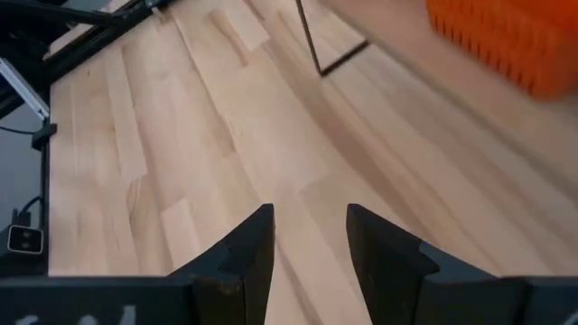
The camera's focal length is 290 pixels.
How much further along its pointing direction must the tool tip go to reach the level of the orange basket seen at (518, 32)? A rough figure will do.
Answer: 0.07 meters
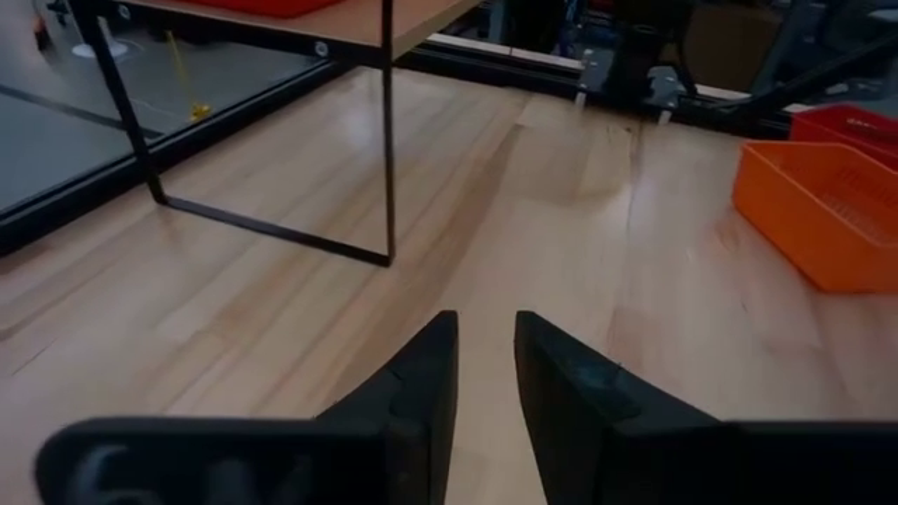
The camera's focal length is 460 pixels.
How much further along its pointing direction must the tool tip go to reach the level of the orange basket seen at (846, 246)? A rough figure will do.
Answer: 0.20 meters
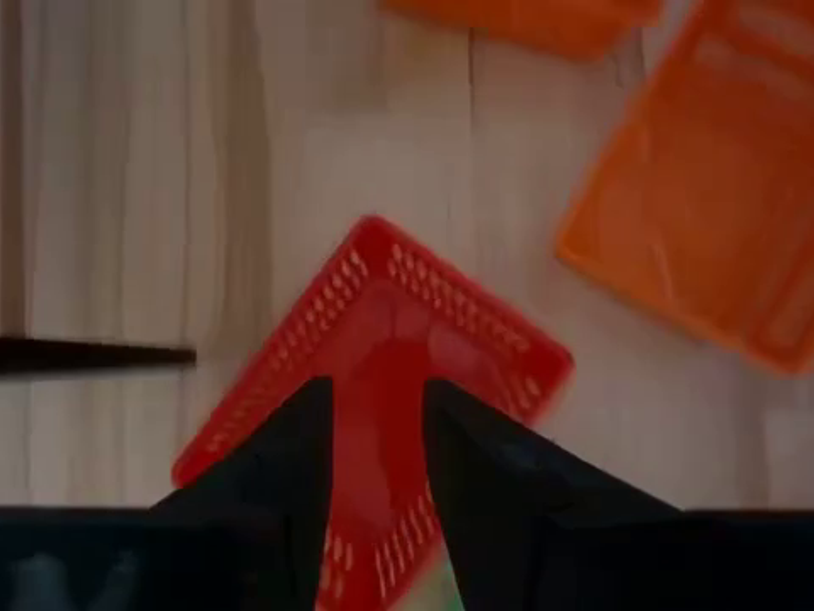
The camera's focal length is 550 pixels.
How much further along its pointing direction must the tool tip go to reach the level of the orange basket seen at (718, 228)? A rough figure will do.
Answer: 0.18 meters
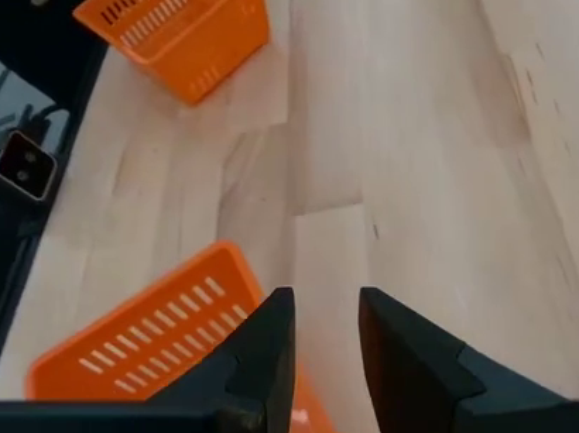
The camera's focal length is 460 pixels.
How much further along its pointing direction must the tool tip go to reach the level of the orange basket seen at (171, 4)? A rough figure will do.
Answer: 0.39 meters
